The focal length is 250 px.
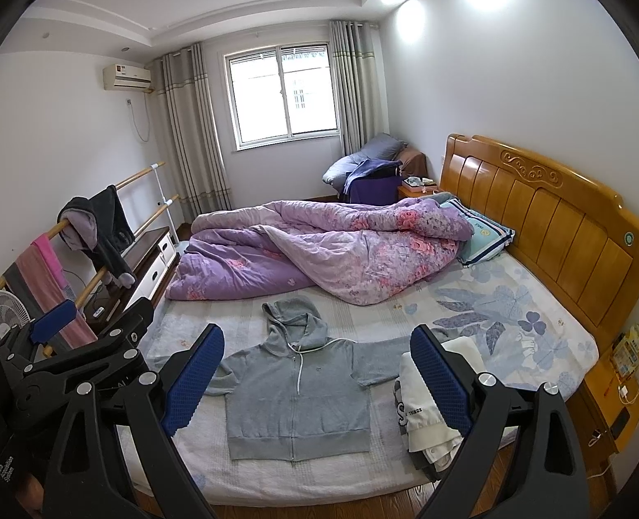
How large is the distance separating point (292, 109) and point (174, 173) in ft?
6.066

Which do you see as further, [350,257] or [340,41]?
[340,41]

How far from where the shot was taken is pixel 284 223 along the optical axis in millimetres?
1648

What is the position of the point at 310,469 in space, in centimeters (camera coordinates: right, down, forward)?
(-2.2, 58.4, 52.6)

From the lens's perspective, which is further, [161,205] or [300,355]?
[161,205]

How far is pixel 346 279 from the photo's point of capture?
1144 mm

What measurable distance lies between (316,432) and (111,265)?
68.40 inches

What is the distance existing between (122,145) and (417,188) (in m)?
3.111

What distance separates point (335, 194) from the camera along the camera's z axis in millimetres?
3415

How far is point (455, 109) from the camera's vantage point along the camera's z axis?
1.621m

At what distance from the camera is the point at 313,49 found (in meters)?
2.534

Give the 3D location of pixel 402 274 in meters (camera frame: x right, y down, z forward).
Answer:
(0.371, 0.067, 1.091)

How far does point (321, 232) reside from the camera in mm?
1524

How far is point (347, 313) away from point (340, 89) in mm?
2890

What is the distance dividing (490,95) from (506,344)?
156.7 cm

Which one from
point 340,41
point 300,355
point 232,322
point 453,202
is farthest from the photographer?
point 340,41

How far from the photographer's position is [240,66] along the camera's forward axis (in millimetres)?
2555

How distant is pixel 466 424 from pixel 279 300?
108.3 centimetres

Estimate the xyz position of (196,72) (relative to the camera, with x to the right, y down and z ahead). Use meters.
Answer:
(-1.543, -2.362, 2.269)

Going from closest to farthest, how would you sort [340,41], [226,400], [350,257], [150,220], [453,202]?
[226,400]
[350,257]
[453,202]
[150,220]
[340,41]

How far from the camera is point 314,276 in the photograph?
1.174m

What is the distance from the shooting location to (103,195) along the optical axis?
1395 mm
